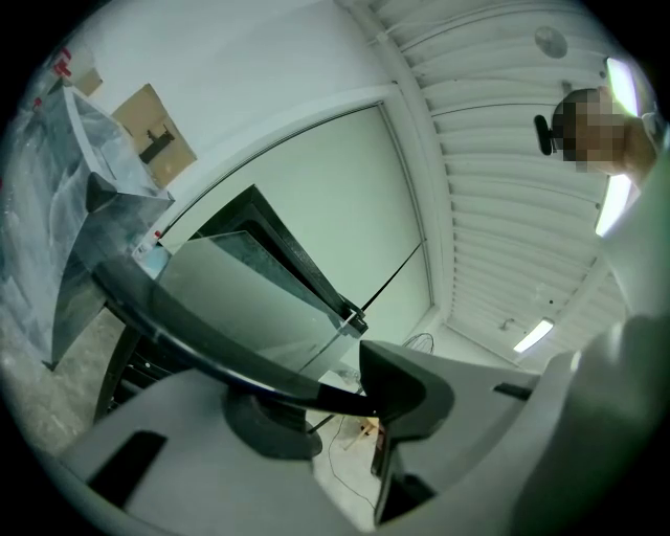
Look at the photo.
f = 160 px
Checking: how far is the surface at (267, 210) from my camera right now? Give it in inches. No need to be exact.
9 inches
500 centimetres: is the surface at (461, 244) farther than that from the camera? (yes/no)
no
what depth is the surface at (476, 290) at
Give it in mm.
2158 millimetres
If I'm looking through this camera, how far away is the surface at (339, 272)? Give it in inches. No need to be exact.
56 inches
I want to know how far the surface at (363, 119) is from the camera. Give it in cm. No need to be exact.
107 centimetres
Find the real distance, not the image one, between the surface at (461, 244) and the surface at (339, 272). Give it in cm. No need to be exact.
188 centimetres
